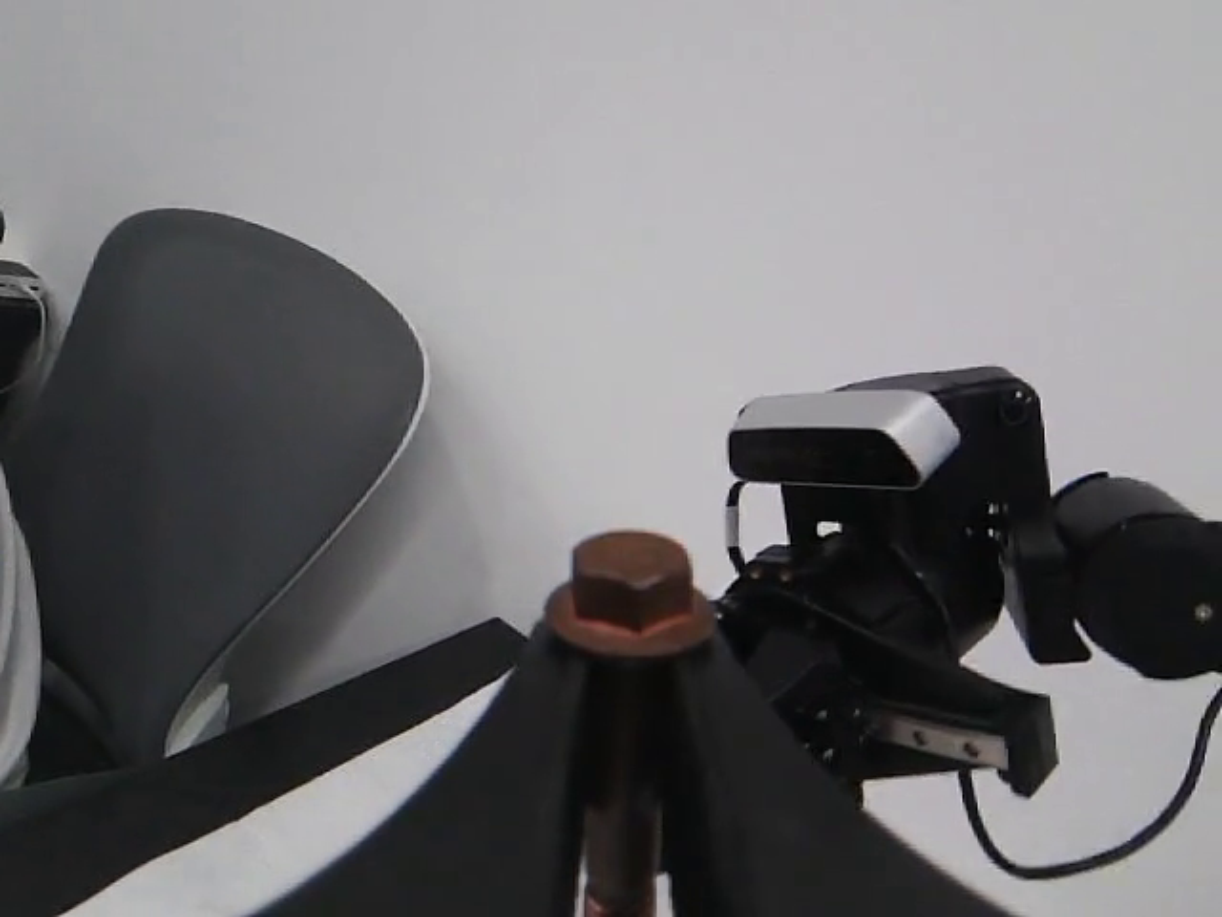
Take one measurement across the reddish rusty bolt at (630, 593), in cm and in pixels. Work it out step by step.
Actual span ≈ 1.4 cm
Edge pixels: (630, 532), (630, 656)
Apparent span = 656 - 532 = 124 px
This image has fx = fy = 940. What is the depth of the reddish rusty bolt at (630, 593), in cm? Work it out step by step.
Depth = focal length * actual span / apparent span = 940 * 1.4 / 124 = 10.6 cm
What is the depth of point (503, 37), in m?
0.82
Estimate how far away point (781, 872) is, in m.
0.07
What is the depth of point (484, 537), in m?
0.91
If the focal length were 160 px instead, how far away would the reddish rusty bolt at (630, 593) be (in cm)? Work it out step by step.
Depth = focal length * actual span / apparent span = 160 * 1.4 / 124 = 1.8 cm
